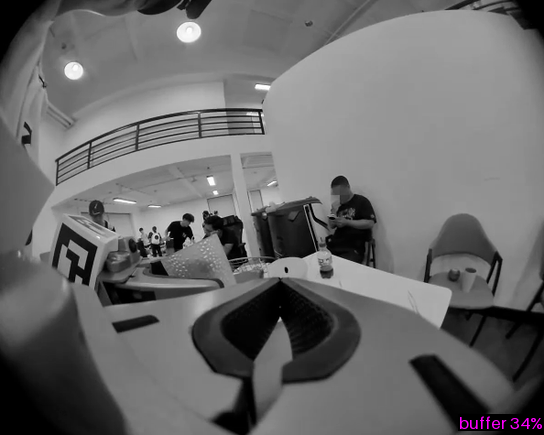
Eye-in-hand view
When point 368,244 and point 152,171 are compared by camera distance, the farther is point 152,171.
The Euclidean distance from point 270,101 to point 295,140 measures one hundred thirty-nine centimetres.
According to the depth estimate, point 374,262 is one hundred ten centimetres from the camera.
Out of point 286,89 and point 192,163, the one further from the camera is point 192,163.
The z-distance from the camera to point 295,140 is two hundred eight centimetres.
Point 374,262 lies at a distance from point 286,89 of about two hundred eighty-eight centimetres.
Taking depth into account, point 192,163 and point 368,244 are three hundred forty-four centimetres apart.
